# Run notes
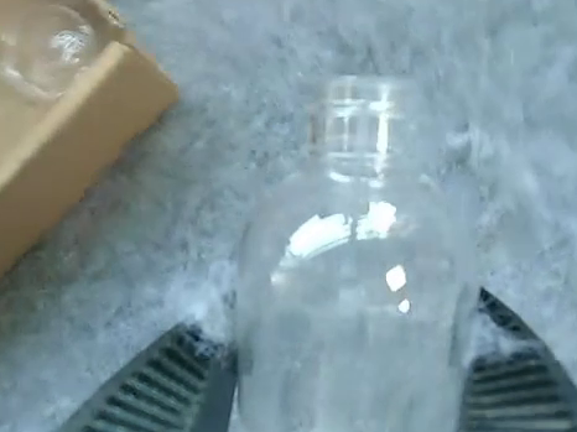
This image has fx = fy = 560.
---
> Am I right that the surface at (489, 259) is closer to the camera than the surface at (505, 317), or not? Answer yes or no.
No.
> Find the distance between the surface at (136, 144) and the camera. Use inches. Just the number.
7.9
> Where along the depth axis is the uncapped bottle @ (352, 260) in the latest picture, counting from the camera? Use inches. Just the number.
4.0
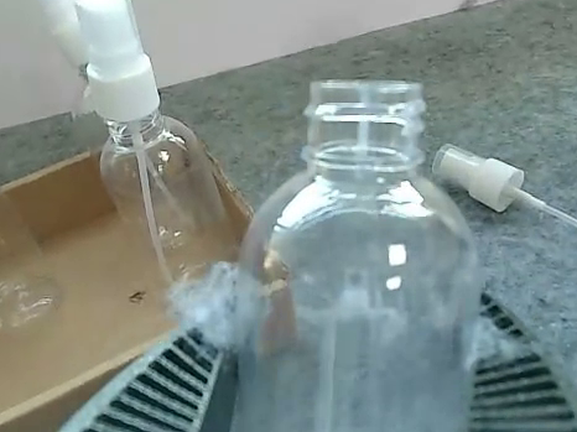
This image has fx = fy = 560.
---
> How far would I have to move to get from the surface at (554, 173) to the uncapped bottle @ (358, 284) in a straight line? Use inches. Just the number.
9.2
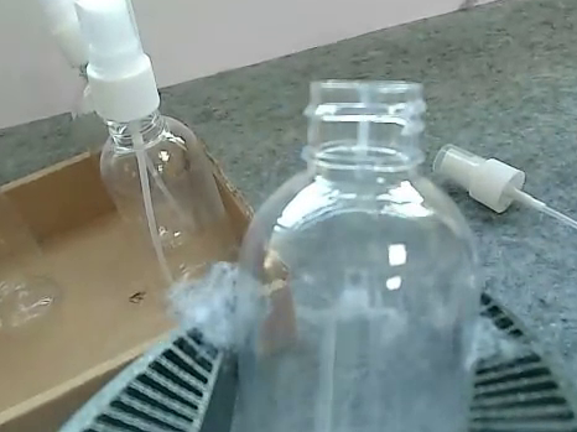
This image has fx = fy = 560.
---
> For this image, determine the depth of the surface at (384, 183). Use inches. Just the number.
4.0
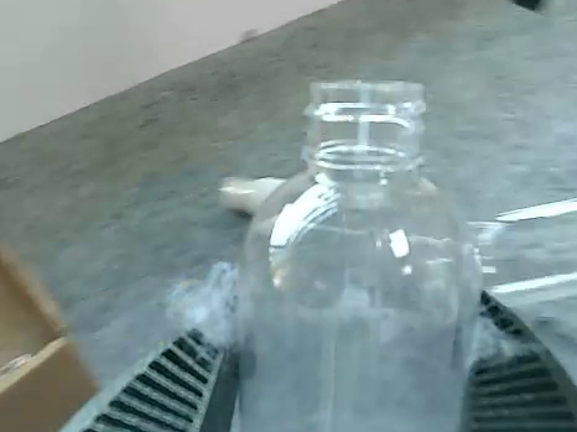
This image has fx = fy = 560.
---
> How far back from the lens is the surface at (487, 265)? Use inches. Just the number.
10.2
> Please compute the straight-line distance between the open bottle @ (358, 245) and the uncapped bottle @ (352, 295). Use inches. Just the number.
0.4
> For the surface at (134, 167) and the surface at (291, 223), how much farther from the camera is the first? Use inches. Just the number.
10.3
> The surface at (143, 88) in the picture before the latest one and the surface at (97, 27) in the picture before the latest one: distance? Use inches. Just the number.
0.9
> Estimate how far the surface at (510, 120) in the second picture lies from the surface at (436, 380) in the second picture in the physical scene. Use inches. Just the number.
10.6
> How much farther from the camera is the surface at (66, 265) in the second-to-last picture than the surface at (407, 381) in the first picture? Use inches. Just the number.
7.9
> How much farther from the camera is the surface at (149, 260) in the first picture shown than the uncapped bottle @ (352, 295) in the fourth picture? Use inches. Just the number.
3.7
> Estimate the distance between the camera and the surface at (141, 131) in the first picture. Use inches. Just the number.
7.9
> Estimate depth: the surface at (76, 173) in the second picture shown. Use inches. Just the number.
12.0
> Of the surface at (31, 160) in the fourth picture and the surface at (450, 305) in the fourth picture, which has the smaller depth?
surface at (450, 305) in the fourth picture
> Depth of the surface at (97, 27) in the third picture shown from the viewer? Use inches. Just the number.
6.9
